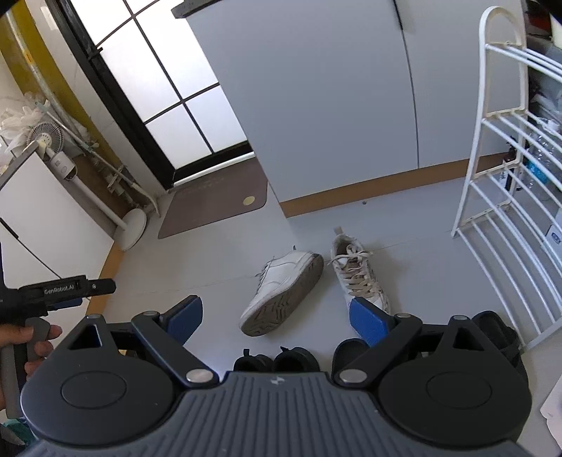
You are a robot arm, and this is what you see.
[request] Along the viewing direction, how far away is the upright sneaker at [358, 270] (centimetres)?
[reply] 60.9 centimetres
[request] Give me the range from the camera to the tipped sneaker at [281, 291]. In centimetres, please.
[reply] 64.9 centimetres
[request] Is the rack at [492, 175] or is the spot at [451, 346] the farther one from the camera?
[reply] the rack at [492, 175]
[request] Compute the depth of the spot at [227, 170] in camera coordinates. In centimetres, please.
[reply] 133.2 centimetres
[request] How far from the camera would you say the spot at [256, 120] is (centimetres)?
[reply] 64.8 centimetres
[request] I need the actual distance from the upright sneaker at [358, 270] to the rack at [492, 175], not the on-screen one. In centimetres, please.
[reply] 43.5 centimetres
